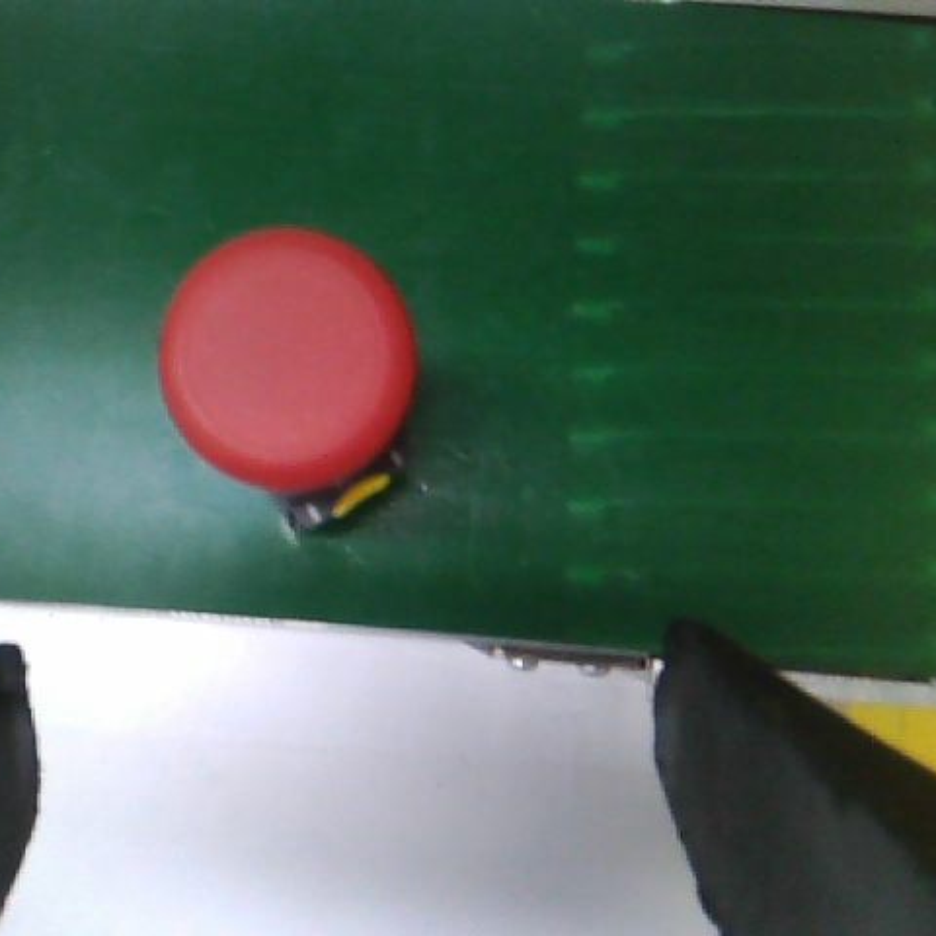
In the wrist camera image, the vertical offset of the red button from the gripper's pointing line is 4 cm up.
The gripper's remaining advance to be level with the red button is 3 cm.
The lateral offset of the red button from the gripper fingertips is 1 cm left.
